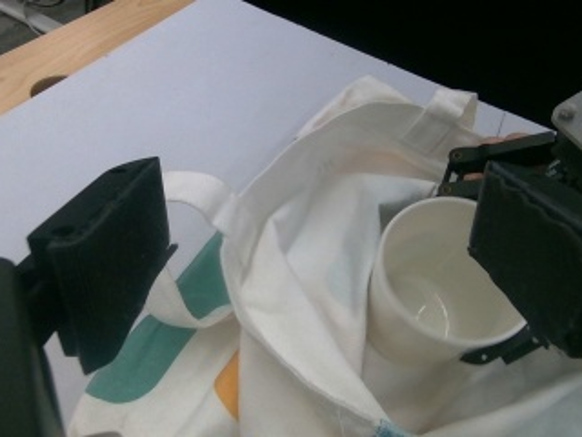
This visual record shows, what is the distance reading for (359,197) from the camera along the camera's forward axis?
0.29m

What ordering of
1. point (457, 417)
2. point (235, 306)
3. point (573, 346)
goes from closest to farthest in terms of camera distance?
point (573, 346)
point (235, 306)
point (457, 417)

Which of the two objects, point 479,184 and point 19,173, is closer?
point 479,184

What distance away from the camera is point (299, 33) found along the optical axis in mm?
483

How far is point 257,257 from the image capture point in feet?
0.71

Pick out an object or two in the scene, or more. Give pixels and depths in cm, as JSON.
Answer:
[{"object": "cup", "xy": [426, 274], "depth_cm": 25.2}]

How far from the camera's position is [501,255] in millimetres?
90

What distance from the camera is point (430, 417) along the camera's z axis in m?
0.21

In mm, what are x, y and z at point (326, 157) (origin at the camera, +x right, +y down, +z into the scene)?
(25, -42, 275)

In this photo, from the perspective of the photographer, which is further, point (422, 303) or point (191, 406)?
point (422, 303)

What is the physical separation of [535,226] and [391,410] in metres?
0.17

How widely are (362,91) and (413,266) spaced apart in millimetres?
174

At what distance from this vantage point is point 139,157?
334 millimetres

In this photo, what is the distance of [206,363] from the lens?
207 mm

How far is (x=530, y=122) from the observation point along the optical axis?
1.434 feet

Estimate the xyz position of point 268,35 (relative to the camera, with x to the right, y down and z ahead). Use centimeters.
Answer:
(-2.7, -21.8, 47.0)

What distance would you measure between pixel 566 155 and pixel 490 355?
0.354 feet
